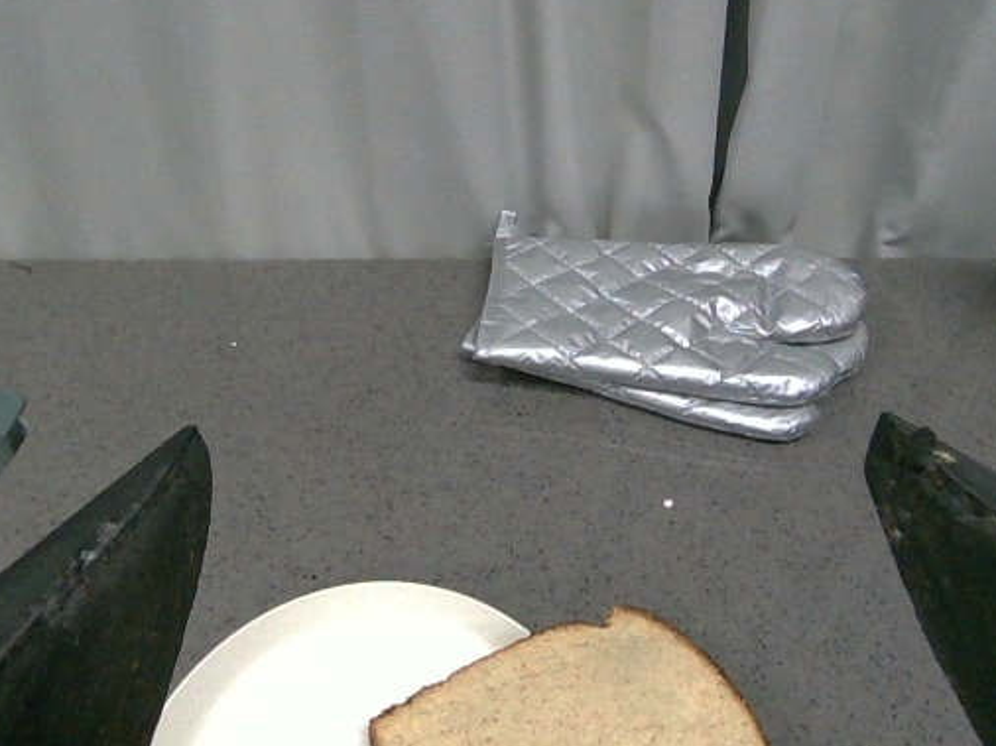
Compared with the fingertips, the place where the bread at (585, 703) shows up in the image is lower.
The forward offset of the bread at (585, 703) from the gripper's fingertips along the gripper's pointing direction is 11 cm.
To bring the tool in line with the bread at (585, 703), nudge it right.
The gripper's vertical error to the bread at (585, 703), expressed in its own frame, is 23 cm down.
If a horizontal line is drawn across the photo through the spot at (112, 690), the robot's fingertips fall above it.
